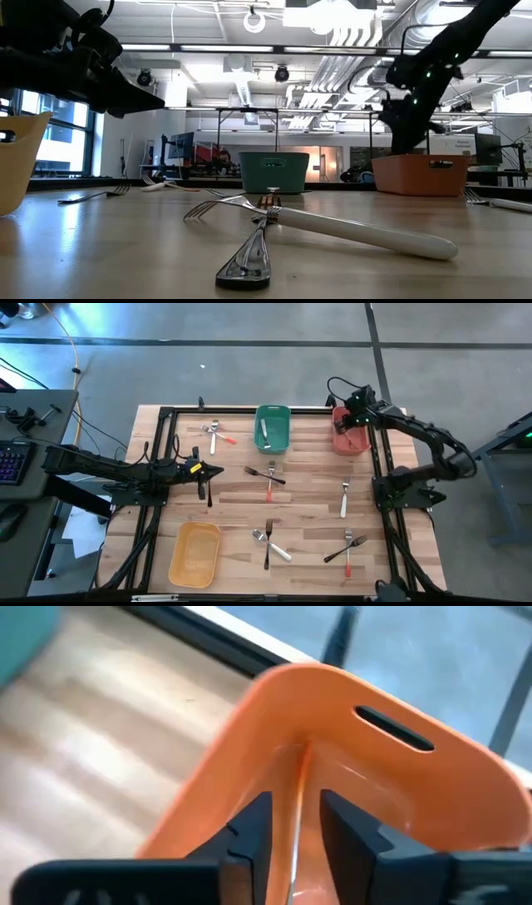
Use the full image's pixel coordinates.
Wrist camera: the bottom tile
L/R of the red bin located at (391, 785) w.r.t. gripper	right
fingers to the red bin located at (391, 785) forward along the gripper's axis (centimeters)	8
